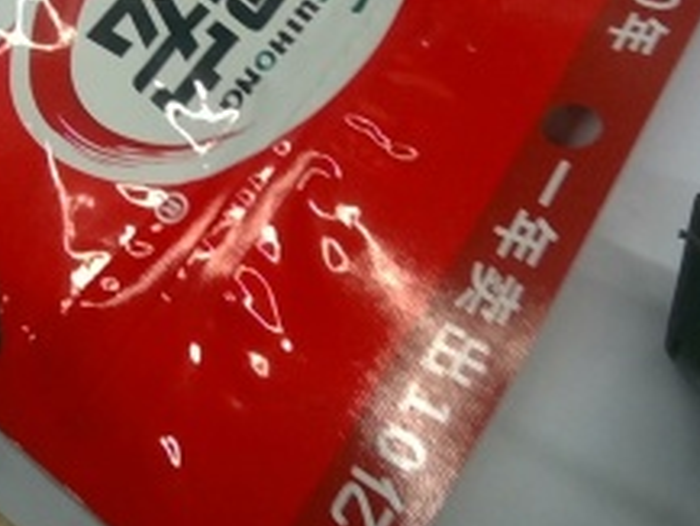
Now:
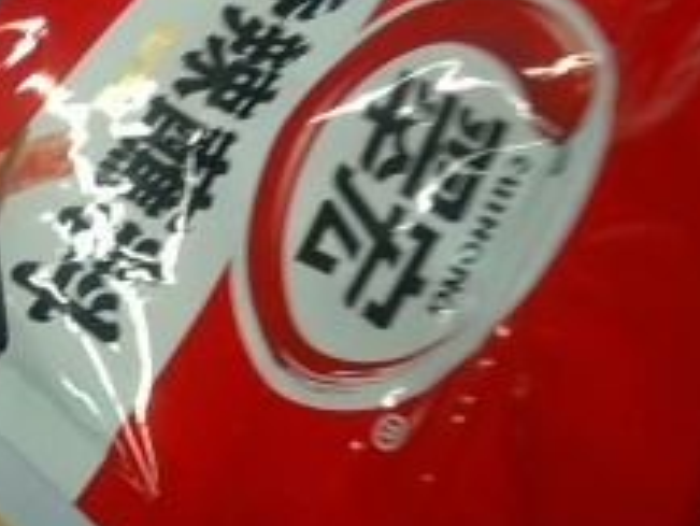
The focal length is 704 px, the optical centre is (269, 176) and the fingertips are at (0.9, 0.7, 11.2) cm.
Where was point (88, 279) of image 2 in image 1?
out of view
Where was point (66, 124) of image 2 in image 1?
out of view
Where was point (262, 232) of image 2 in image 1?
[54, 4]
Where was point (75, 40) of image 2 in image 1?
out of view
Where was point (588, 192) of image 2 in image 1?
[385, 33]
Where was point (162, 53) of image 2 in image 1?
out of view
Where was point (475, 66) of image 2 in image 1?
out of view
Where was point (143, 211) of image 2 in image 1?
out of view
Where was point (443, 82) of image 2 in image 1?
out of view
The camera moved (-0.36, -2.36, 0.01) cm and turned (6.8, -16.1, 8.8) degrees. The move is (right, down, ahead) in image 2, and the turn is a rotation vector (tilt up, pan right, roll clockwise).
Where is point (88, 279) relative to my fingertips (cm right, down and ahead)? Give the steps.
In image 1: out of view, so can't triangulate
Depth ≈ 14.5 cm
Right of the camera = (x - centre x) × depth / focal length = (88 - 269) × 14.5 / 704 = -3.7 cm
Down from the camera = (y - centre y) × depth / focal length = (279 - 176) × 14.5 / 704 = 2.1 cm
From the fingertips = (right, down, depth) - fingertips = (-3.7, 2.1, 14.5) - (0.9, 0.7, 11.2) = (-4.6, 1.4, 3.3) cm
Between the fingers? no
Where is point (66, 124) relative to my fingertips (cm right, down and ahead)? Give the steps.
In image 1: out of view, so can't triangulate
Depth ≈ 16.1 cm
Right of the camera = (x - centre x) × depth / focal length = (66 - 269) × 16.1 / 704 = -4.6 cm
Down from the camera = (y - centre y) × depth / focal length = (124 - 176) × 16.1 / 704 = -1.2 cm
From the fingertips = (right, down, depth) - fingertips = (-4.6, -1.2, 16.1) - (0.9, 0.7, 11.2) = (-5.5, -1.9, 4.9) cm
Between the fingers? no
